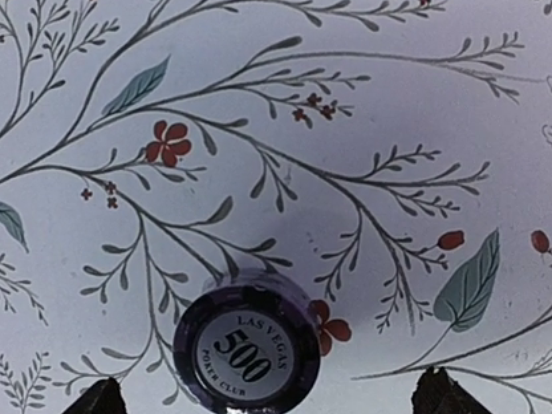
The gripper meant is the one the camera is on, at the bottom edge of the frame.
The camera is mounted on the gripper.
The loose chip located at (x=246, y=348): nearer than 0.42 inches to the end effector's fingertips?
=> no
